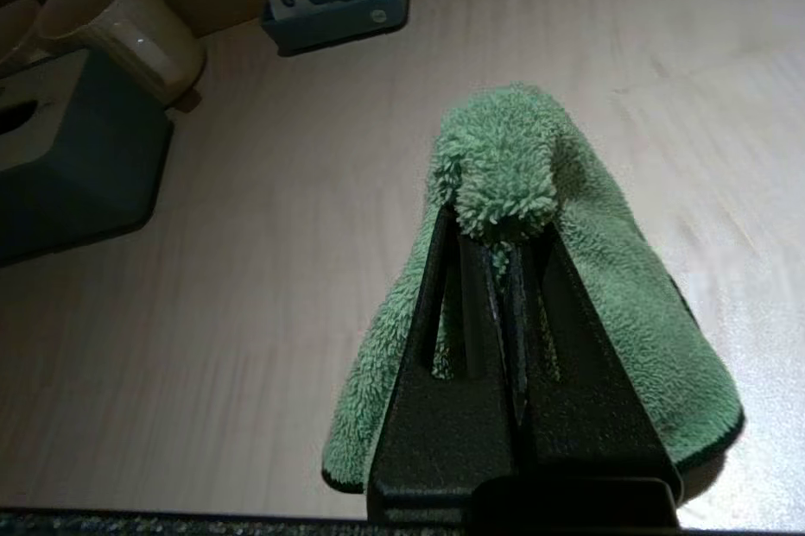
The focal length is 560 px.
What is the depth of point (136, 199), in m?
0.417
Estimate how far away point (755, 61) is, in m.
0.336
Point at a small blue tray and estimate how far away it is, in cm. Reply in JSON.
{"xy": [369, 16], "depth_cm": 44.2}
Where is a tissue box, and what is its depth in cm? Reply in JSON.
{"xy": [28, 172], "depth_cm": 36.0}
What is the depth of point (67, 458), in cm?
34.5
